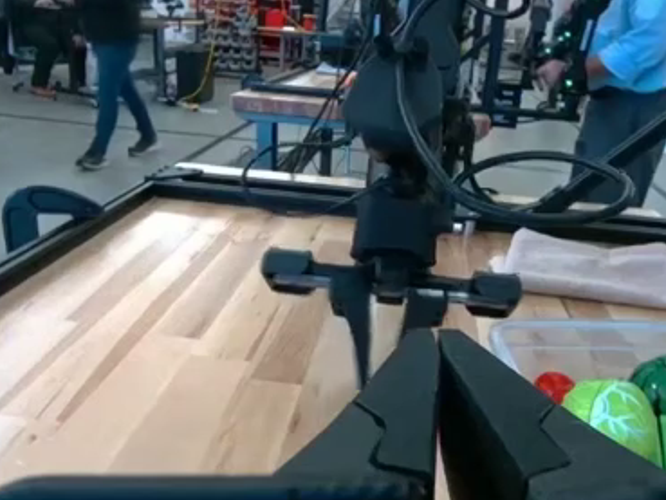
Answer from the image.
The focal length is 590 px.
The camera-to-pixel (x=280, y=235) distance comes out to 678 millimetres.
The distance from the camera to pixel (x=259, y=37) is 4712 millimetres.
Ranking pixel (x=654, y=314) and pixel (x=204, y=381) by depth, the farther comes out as pixel (x=654, y=314).
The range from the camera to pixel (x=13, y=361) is 425 millimetres.
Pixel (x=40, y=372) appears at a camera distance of 412 millimetres.
